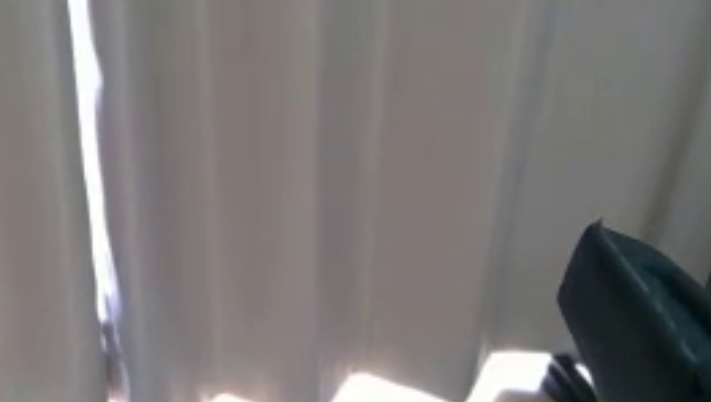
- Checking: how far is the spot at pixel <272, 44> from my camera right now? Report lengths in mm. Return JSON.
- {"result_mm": 839}
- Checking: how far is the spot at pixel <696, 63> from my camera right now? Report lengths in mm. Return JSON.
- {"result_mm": 1005}
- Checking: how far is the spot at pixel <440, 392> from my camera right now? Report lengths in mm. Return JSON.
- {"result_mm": 1109}
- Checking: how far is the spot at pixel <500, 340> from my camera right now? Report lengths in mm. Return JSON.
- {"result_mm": 1161}
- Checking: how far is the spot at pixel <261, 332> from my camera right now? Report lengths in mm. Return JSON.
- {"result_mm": 1003}
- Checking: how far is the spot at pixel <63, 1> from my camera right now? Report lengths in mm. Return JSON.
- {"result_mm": 728}
